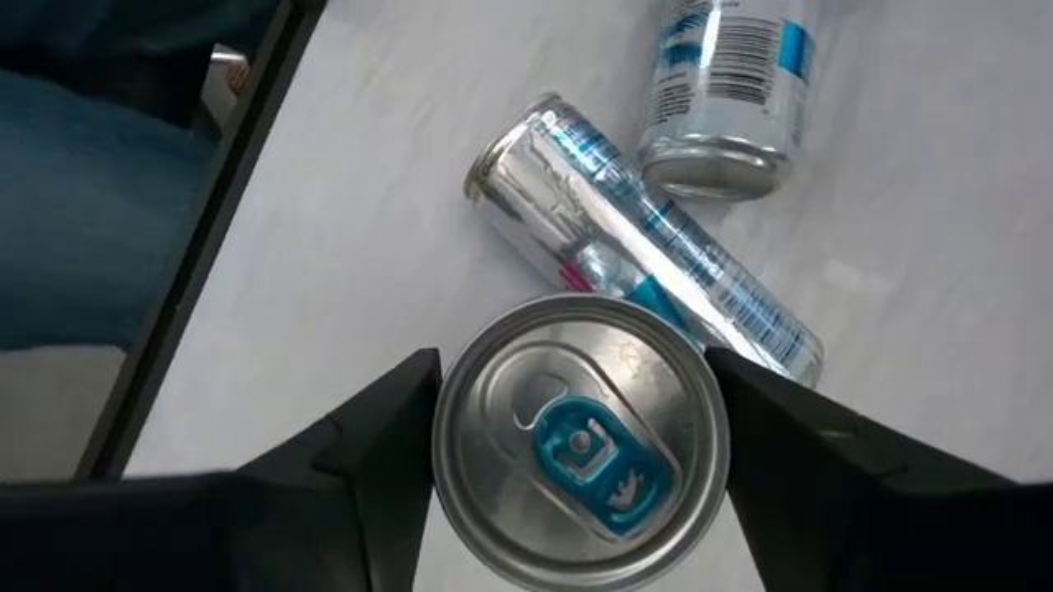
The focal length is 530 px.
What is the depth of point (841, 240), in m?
0.230
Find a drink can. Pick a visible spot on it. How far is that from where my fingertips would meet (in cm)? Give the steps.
Where the fingertips would meet: at (571, 386), depth: about 10.9 cm
Drink can: at (732, 64), depth: about 18.1 cm
Ahead = object depth - fingertip depth = 18.1 - 10.9 = 7.2 cm
Right of the fingertips: about 6.3 cm
Down from the fingertips: about -9.8 cm
Distance = sqrt(ahead^2 + right^2 + down^2) = sqrt(7.2^2 + 6.3^2 + (-9.8)^2) = 13.7 cm
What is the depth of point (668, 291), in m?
0.186
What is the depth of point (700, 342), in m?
0.185
